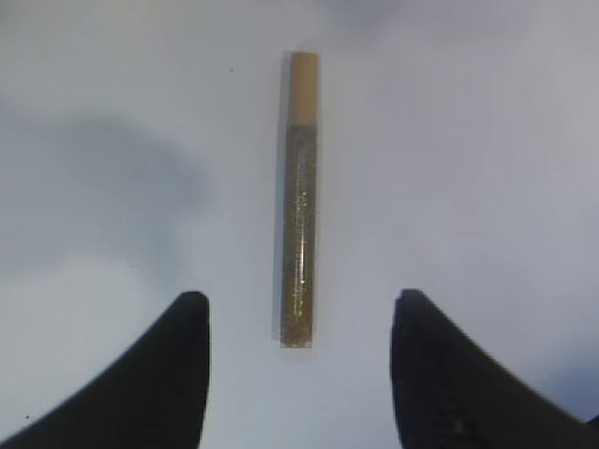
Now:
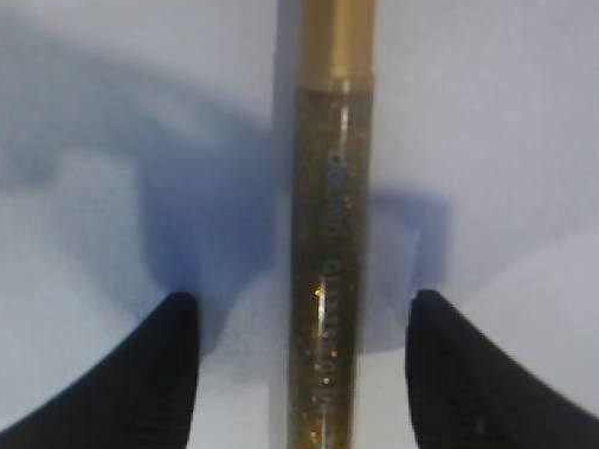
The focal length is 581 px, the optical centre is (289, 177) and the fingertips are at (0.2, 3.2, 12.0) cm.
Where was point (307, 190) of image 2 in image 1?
[291, 165]
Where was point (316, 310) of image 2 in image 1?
[294, 212]
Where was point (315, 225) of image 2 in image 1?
[294, 181]
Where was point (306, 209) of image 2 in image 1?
[290, 174]
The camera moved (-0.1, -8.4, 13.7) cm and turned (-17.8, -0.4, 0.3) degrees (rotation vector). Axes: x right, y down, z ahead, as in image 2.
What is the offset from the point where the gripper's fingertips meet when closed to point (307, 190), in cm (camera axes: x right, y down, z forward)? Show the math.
Match in image 1: (291, 165)
Lens distortion: small
Corrected for the turn = (291, 165) rotated by (17.8, 0.4, -0.3) degrees = (295, -23)
Shift in y = -23 - 190 = -213 px
Pixels from centre = -23 - 177 = -200 px
Depth = (focal length · move down - pixels from centre · move ahead) / shift = (581 · (-8.4) - (-200) · 13.7) / (-213) = (-4880.4 - (-2740)) / (-213) = -2140.4 / (-213) = 10.0 cm
Right of the camera = (x - centre x) · depth / focal length = (307 - 289) · 10.0 / 581 = 0.3 cm
Down from the camera = (y - centre y) · depth / focal length = (190 - 177) · 10.0 / 581 = 0.2 cm
Offset = (right, down, depth) - fingertips = (0.3, 0.2, 10.0) - (0.2, 3.2, 12.0) = (0.1, -3.0, -2.0) cm
If I closed now, would that point be between the fingertips? no
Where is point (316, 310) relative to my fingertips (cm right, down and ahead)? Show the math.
Match in image 1: (294, 212)
Lens distortion: small
Corrected for the turn = (294, 212) rotated by (17.8, 0.4, -0.3) degrees = (298, 28)
Shift in y = 28 - 310 = -282 px
Pixels from centre = 28 - 177 = -149 px
Depth = (focal length · move down - pixels from centre · move ahead) / shift = (581 · (-8.4) - (-149) · 13.7) / (-282) = (-4880.4 - (-2041.3)) / (-282) = -2839.1 / (-282) = 10.1 cm
Right of the camera = (x - centre x) · depth / focal length = (316 - 289) · 10.1 / 581 = 0.5 cm
Down from the camera = (y - centre y) · depth / focal length = (310 - 177) · 10.1 / 581 = 2.3 cm
Offset = (right, down, depth) - fingertips = (0.5, 2.3, 10.1) - (0.2, 3.2, 12.0) = (0.3, -0.9, -1.9) cm
If I closed now, would that point be between the fingertips? maybe
